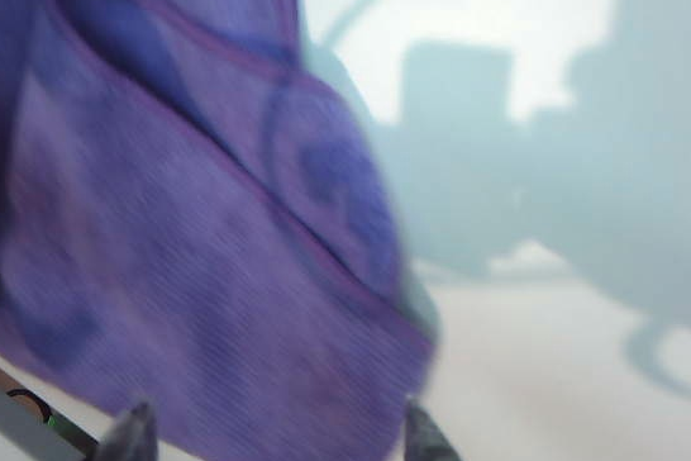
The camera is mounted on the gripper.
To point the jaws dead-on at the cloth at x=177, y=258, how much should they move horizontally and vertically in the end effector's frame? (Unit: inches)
1.8 left and 1.7 down
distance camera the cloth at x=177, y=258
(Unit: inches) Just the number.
7.7
